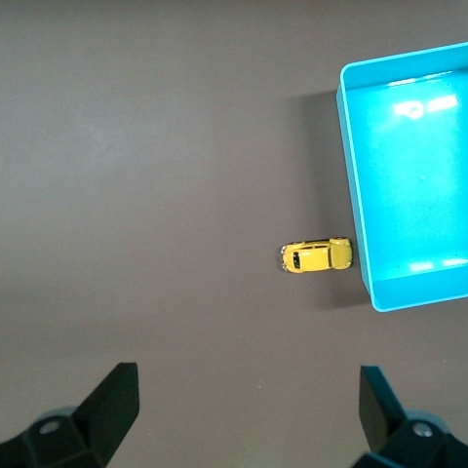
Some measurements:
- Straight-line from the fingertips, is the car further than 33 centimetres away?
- Yes
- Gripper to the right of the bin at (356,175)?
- No
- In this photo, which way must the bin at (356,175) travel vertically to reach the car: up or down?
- Down
